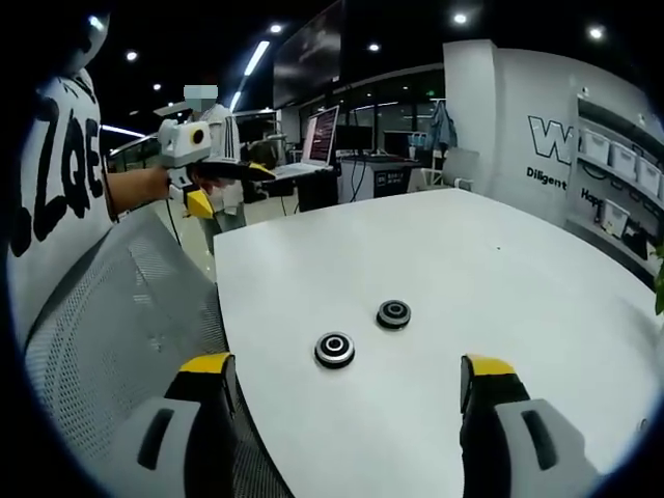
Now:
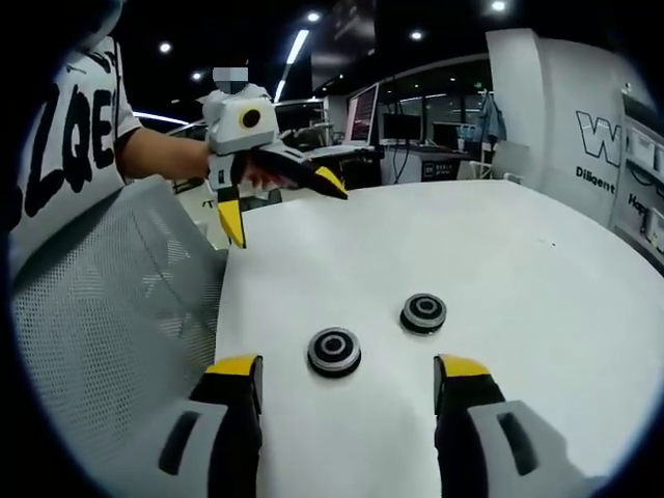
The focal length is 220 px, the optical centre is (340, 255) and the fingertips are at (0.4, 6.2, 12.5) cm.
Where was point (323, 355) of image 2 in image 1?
[328, 351]
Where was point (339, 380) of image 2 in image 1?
[339, 370]
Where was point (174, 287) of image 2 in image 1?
[170, 312]
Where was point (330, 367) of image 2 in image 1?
[334, 360]
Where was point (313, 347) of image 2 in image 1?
[320, 346]
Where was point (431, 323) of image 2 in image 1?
[400, 321]
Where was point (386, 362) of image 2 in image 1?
[371, 354]
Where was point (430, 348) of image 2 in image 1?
[401, 340]
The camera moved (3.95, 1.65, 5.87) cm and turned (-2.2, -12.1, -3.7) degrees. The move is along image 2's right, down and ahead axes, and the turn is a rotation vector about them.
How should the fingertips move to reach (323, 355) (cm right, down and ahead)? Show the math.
Match in image 1: (328, 351)
Lens distortion: small
Corrected for the turn = (328, 351) rotated by (2.2, 12.1, 3.7) degrees = (369, 342)
Disparity in x = 369 - 323 = 46 px
Pixels from centre = 369 - 340 = 29 px
Depth = (focal length · move right - pixels from centre · move ahead) / disparity = (220 · 3.95 - 29 · 5.87) / 46 = (869 - 170.23) / 46 = 698.77 / 46 = 15.2 cm
Right of the camera ≈ -1.3 cm
Down from the camera ≈ 7.4 cm
Offset = (right, down, depth) - fingertips = (-1.3, 7.4, 15.2) - (0.4, 6.2, 12.5) = (-1.7, 1.2, 2.7) cm
If I closed now, would that point be between the fingertips? no
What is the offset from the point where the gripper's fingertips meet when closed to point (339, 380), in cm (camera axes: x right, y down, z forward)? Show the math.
Match in image 1: (339, 370)
Lens distortion: significant, but it mostly cancels in the depth
Corrected for the turn = (339, 370) rotated by (2.2, 12.1, 3.7) degrees = (378, 363)
Disparity in x = 378 - 339 = 39 px
Pixels from centre = 378 - 340 = 38 px
Depth = (focal length · move right - pixels from centre · move ahead) / disparity = (220 · 3.95 - 38 · 5.87) / 39 = (869 - 223.06) / 39 = 645.94 / 39 = 16.6 cm
Right of the camera ≈ -0.2 cm
Down from the camera ≈ 10.6 cm
Offset = (right, down, depth) - fingertips = (-0.2, 10.6, 16.6) - (0.4, 6.2, 12.5) = (-0.6, 4.4, 4.1) cm
If I closed now, would that point be between the fingertips? no
